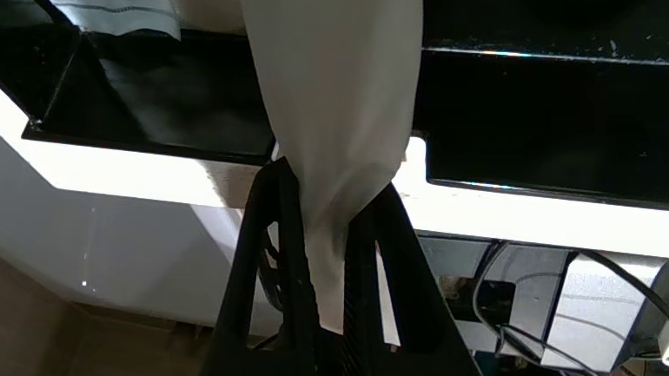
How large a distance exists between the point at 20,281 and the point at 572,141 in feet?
4.817

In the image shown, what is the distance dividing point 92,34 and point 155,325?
1.406 m

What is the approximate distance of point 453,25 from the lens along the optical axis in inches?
6.36

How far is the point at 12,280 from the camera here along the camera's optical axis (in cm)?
131.0

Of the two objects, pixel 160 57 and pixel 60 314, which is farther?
pixel 60 314

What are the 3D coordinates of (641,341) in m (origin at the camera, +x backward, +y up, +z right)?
(-0.430, -0.112, 0.220)

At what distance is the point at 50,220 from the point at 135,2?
1.118m

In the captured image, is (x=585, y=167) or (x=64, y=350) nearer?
(x=585, y=167)

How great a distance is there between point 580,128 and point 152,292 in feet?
3.973

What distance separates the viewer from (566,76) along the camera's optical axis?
6.42 inches

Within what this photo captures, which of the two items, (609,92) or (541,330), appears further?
(541,330)

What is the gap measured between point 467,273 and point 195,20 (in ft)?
1.013

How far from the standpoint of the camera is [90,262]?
1.208 m

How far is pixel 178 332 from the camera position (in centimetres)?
143.9

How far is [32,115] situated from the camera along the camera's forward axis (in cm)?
17.1

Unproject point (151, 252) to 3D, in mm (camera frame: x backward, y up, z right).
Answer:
(-1111, -130, -371)

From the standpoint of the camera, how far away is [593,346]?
0.438m

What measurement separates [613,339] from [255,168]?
36.1cm

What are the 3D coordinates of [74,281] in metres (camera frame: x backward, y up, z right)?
(-1.290, -0.224, -0.623)

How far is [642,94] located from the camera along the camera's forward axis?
0.159m

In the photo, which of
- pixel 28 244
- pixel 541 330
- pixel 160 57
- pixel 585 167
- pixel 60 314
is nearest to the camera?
pixel 585 167

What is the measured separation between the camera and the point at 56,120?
0.175 metres

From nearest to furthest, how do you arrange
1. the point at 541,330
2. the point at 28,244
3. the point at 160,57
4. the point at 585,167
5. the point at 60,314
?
the point at 585,167
the point at 160,57
the point at 541,330
the point at 28,244
the point at 60,314
